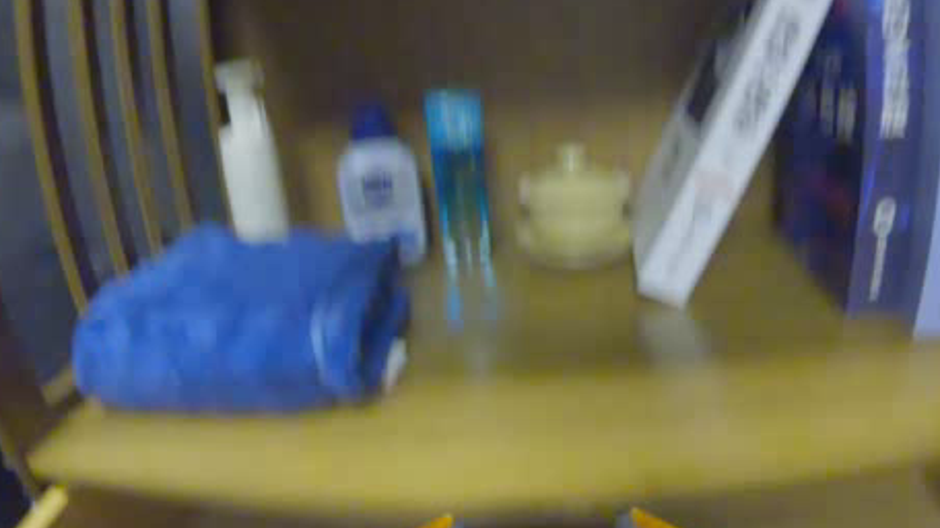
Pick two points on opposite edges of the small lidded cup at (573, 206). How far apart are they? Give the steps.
Actual size ~ 7.6 cm
Edges: (518, 206), (627, 206)
Size in the image = 627 - 518 = 109 px
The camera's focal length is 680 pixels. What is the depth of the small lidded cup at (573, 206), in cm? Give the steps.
Depth = focal length * actual size / size in the image = 680 * 7.6 / 109 = 47.4 cm
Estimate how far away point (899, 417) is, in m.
0.28
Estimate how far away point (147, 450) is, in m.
0.27
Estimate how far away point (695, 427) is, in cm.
28.7
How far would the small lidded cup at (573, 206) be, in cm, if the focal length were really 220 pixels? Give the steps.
Depth = focal length * actual size / size in the image = 220 * 7.6 / 109 = 15.3 cm
